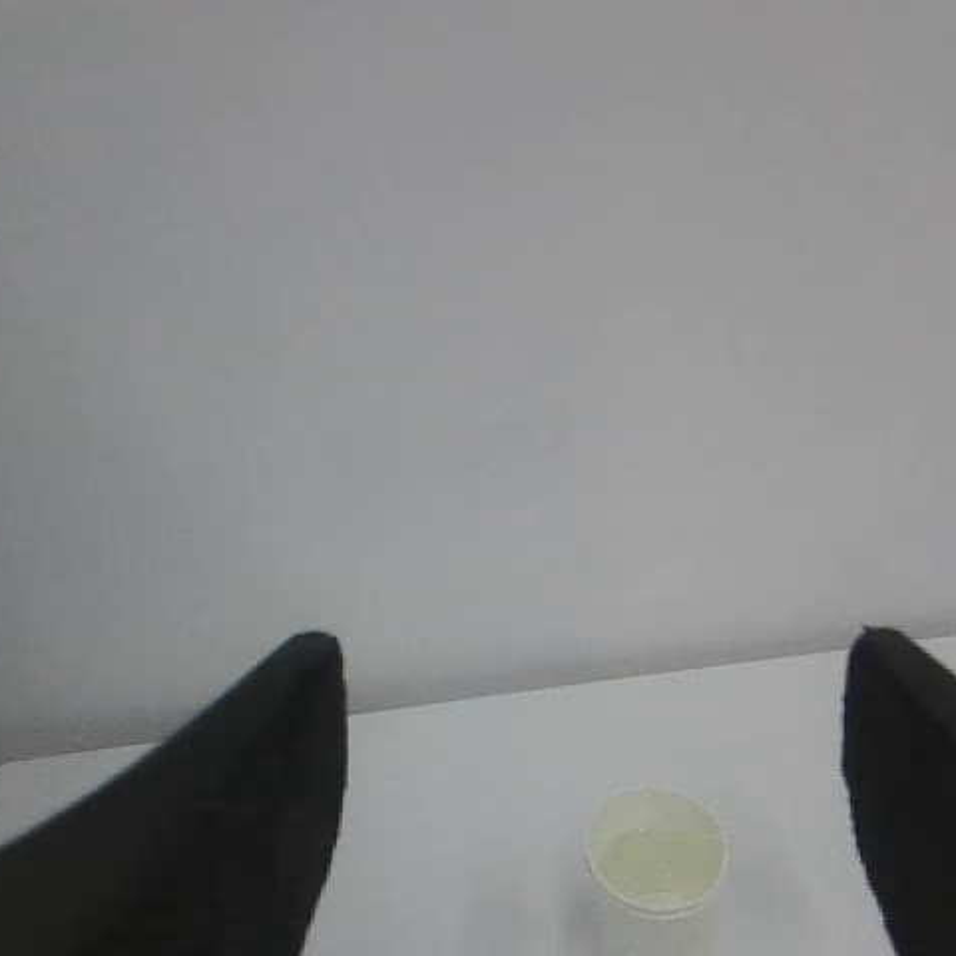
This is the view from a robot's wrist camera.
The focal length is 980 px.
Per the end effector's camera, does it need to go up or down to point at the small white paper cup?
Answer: Down.
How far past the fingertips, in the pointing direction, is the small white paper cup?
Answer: 27.4 cm.
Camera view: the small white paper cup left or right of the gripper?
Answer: Right.
